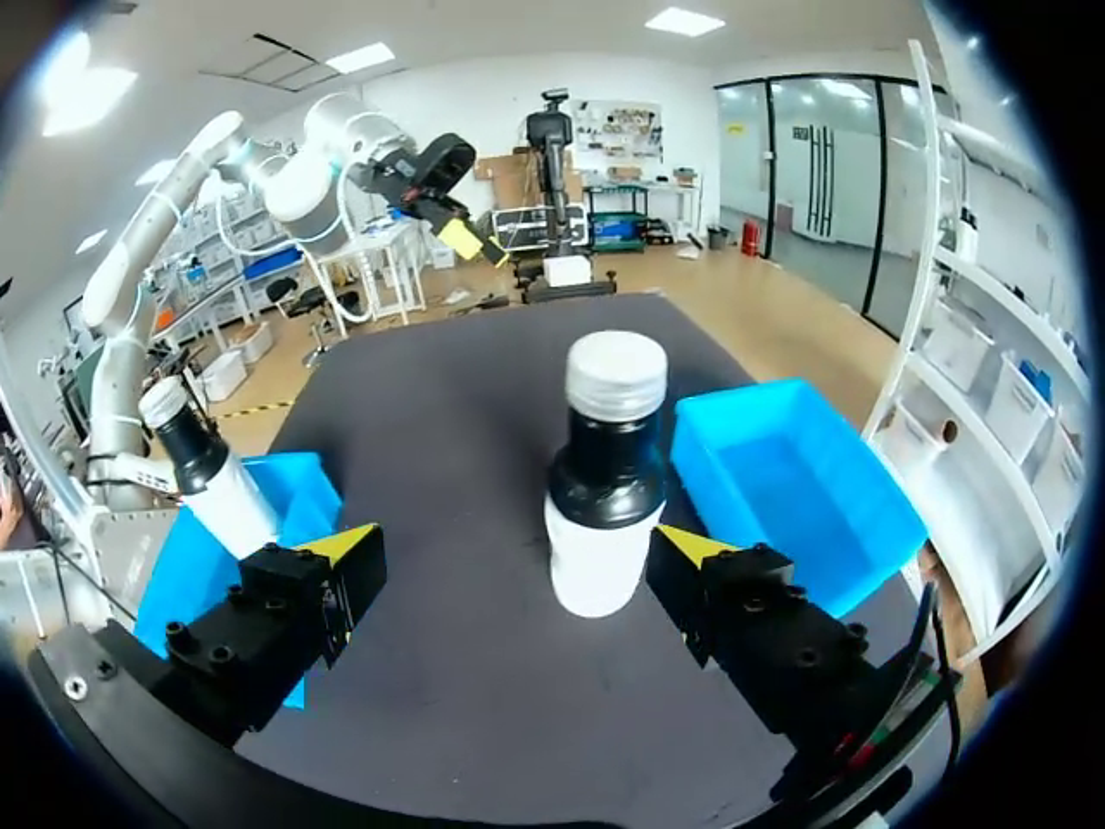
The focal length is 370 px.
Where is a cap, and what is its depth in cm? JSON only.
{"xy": [615, 384], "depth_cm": 13.1}
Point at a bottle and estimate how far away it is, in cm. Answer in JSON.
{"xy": [605, 501], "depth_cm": 15.9}
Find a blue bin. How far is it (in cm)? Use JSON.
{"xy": [777, 470], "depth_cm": 31.1}
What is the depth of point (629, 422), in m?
0.138
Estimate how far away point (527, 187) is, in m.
3.438
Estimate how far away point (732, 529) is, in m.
0.229
